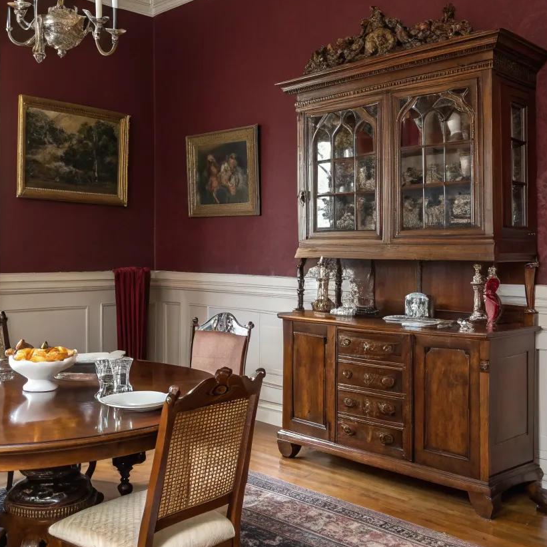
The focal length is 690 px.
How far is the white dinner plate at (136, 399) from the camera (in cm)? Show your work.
Endpoints: (98, 400), (166, 400)
Real size: about 24.4 cm
Size in pixels = 166 - 98 = 68 px
Distance = focal length * real size / size in pixels = 690 * 24.4 / 68 = 247.6 cm
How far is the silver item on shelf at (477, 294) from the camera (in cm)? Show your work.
Endpoints: (477, 263), (477, 323)
Real size: about 33.6 cm
Size in pixels = 323 - 263 = 60 px
Distance = focal length * real size / size in pixels = 690 * 33.6 / 60 = 386.4 cm
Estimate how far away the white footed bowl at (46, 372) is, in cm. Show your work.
Endpoints: (8, 362), (75, 360)
Real size: about 26.4 cm
Size in pixels = sqrt((75 - 8)^2 + (362 - 360)^2) = 67 px
Distance = focal length * real size / size in pixels = 690 * 26.4 / 67 = 271.9 cm
